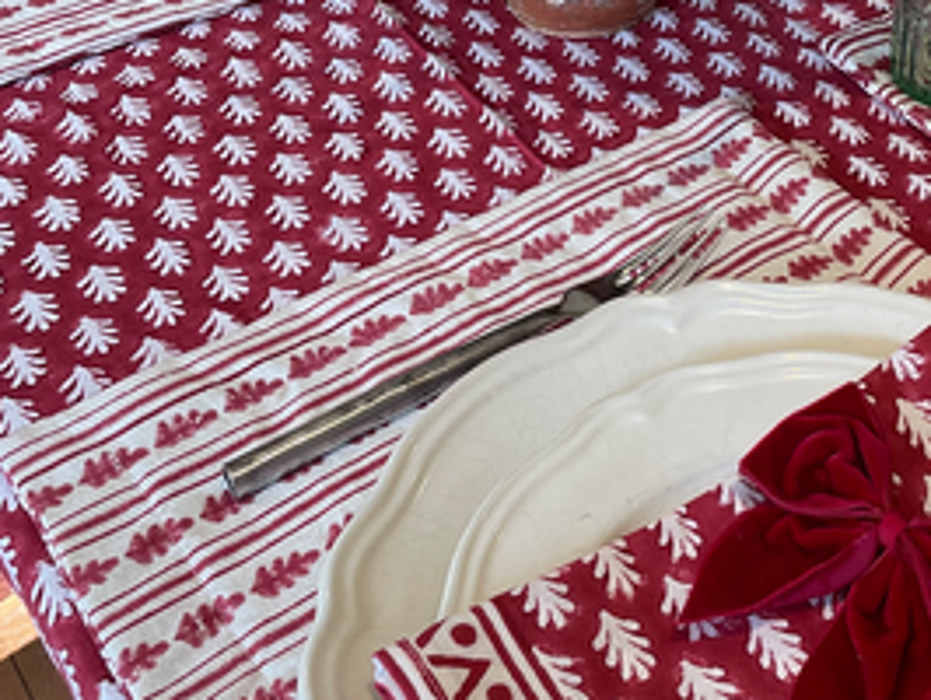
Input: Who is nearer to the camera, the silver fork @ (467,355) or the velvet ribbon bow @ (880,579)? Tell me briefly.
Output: The velvet ribbon bow, by the look of it.
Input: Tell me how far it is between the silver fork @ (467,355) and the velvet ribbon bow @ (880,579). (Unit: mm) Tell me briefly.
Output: 171 mm or so.
